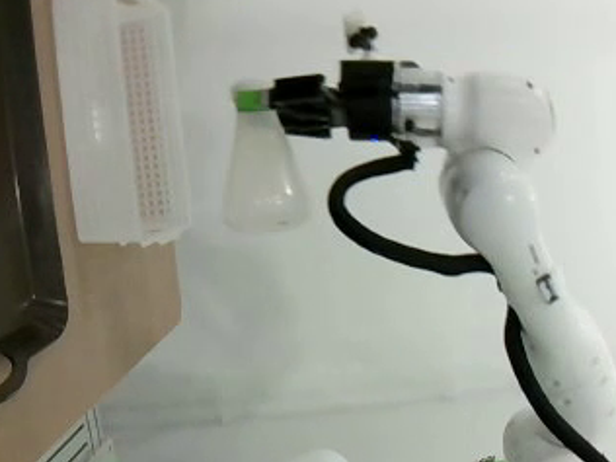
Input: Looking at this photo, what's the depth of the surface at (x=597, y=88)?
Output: 1.59 m
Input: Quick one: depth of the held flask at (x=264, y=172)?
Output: 0.76 m
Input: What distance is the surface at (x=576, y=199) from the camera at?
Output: 1.64 m
